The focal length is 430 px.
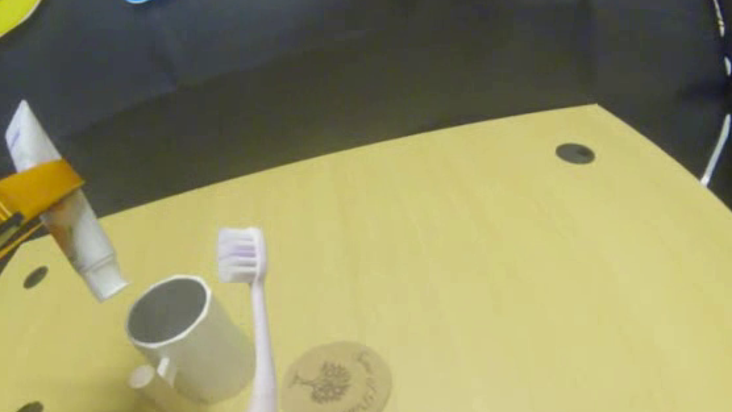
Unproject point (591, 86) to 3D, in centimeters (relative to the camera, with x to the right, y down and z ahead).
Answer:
(37.2, -22.5, 58.9)

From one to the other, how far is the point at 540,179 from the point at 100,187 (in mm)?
700

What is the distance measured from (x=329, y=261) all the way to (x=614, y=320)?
0.926 feet

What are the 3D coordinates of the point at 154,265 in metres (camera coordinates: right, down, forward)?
(-0.270, 0.083, 0.492)

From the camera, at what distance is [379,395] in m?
0.266

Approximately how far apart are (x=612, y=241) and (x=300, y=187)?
1.312 feet

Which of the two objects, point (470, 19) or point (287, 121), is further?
point (287, 121)

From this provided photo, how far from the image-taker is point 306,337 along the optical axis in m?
0.334

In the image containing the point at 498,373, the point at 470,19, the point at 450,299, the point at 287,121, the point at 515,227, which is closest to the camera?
the point at 498,373

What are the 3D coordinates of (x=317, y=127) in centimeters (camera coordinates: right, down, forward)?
(-6.7, -13.4, 62.3)

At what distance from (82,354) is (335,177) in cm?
41.4

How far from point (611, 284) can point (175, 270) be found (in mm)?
476

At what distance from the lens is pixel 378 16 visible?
0.522m

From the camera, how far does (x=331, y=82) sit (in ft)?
1.904

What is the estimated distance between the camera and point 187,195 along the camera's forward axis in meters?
0.642

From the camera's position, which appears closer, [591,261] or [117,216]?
[591,261]

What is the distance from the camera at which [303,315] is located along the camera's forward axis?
0.362 metres

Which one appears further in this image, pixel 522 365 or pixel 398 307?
pixel 398 307

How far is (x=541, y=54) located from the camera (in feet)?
1.840

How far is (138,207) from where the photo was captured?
65.1 centimetres

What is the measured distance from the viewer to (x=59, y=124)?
57.9 centimetres

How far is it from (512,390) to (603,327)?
10.2 cm

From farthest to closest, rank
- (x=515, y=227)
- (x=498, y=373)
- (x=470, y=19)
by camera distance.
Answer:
(x=470, y=19), (x=515, y=227), (x=498, y=373)
